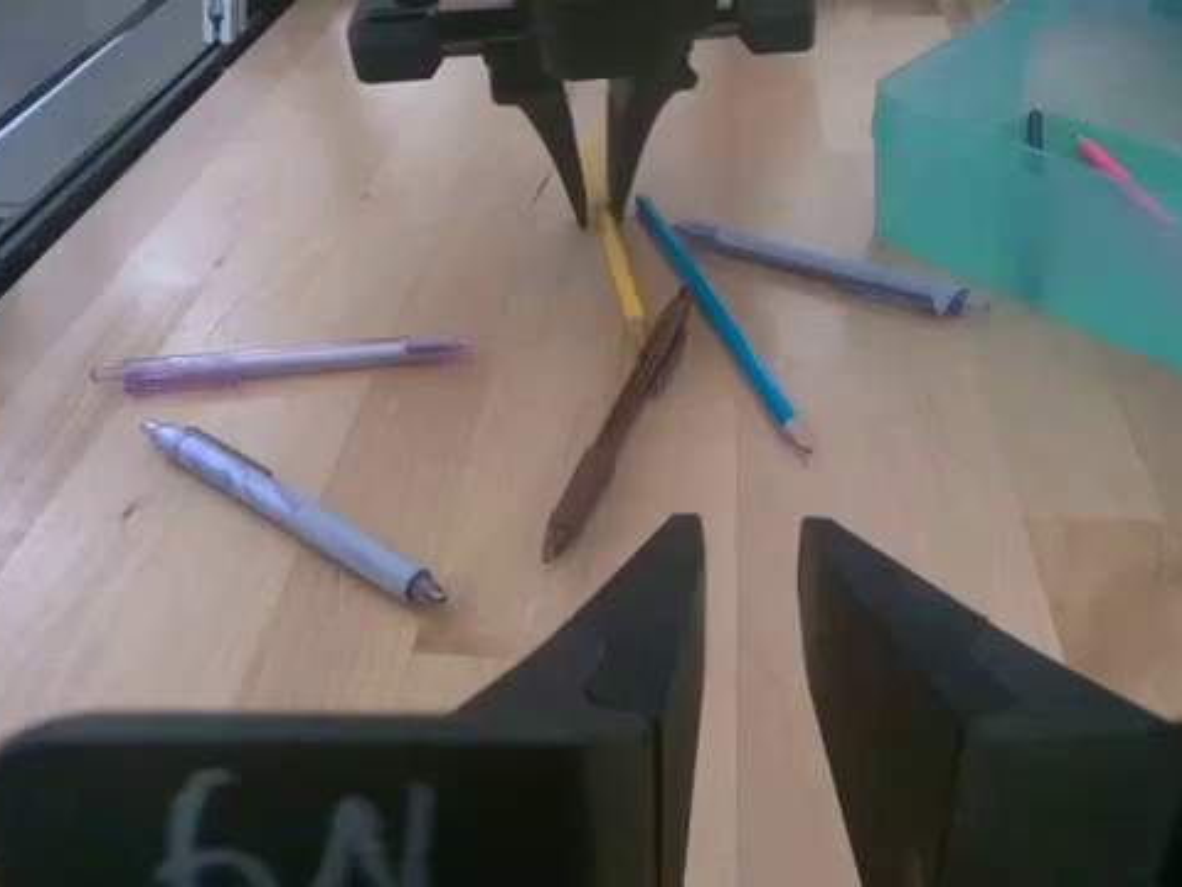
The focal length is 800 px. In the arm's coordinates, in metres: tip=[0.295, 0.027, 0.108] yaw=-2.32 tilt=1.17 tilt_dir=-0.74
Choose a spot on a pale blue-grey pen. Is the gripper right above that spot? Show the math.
Pale blue-grey pen: pixel (885, 284)
Where the gripper would land: (730, 876)
Offset right in the picture: about 0.075 m
Offset up in the picture: about 0.220 m
Picture right, in the arm's axes = (cos(yaw), sin(yaw)) = (cos(-2.32), sin(-2.32)) = (-0.681, -0.732)
Picture up, in the arm's axes = (-sin(yaw), cos(yaw)) = (0.732, -0.681)
Move = offset right * picture right + offset up * picture up = 0.075 * (-0.681, -0.732) + 0.220 * (0.732, -0.681) = (0.110, -0.205) m
Target = tip + move = (0.295, 0.027) + (0.110, -0.205) = (0.405, -0.178) m
Distance to move = sqrt(0.110^2 + (-0.205)^2) = 0.233 m
Lined up (within 0.02 m)? 0.233 >= 0.02, so no
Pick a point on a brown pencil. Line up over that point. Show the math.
Brown pencil: pixel (666, 336)
Where the gripper would land: (730, 876)
Offset right in the picture: about -0.017 m
Offset up in the picture: about 0.194 m
Picture right, in the arm's axes = (cos(yaw), sin(yaw)) = (cos(-2.32), sin(-2.32)) = (-0.681, -0.732)
Picture up, in the arm's axes = (-sin(yaw), cos(yaw)) = (0.732, -0.681)
Move = offset right * picture right + offset up * picture up = -0.017 * (-0.681, -0.732) + 0.194 * (0.732, -0.681) = (0.154, -0.120) m
Target = tip + move = (0.295, 0.027) + (0.154, -0.120) = (0.449, -0.093) m
Distance to move = sqrt(0.154^2 + (-0.120)^2) = 0.195 m
Already lined up (within 0.02 m)? 0.195 >= 0.02, so no
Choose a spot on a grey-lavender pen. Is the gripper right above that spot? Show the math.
Grey-lavender pen: pixel (195, 452)
Where the gripper would land: (730, 876)
Offset right in the picture: about -0.179 m
Offset up in the picture: about 0.130 m
Picture right, in the arm's axes = (cos(yaw), sin(yaw)) = (cos(-2.32), sin(-2.32)) = (-0.681, -0.732)
Picture up, in the arm's axes = (-sin(yaw), cos(yaw)) = (0.732, -0.681)
Move = offset right * picture right + offset up * picture up = -0.179 * (-0.681, -0.732) + 0.130 * (0.732, -0.681) = (0.217, 0.042) m
Target = tip + move = (0.295, 0.027) + (0.217, 0.042) = (0.512, 0.069) m
Distance to move = sqrt(0.217^2 + 0.042^2) = 0.221 m
Lined up (within 0.02 m)? 0.221 >= 0.02, so no
